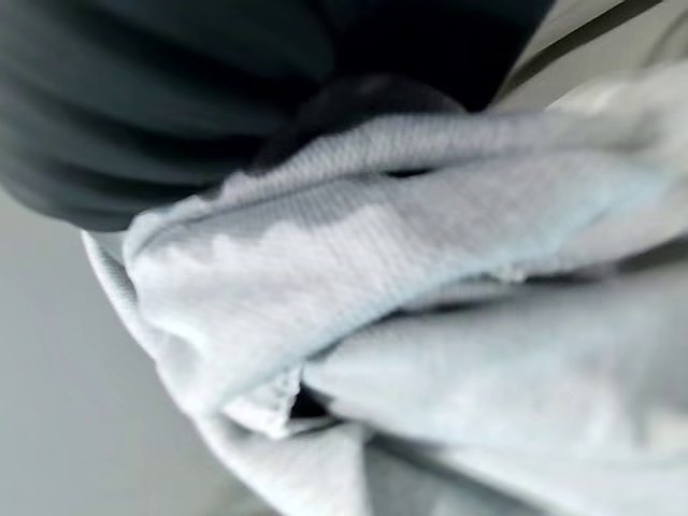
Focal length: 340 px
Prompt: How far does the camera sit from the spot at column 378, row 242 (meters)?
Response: 0.066 meters

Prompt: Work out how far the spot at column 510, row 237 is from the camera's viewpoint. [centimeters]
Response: 6.7 centimeters

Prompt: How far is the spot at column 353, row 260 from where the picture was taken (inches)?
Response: 2.6 inches

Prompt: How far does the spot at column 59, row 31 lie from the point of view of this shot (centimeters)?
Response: 4.3 centimeters

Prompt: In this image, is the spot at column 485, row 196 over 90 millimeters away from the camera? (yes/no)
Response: No

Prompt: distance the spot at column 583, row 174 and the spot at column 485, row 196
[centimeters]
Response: 2.1 centimeters

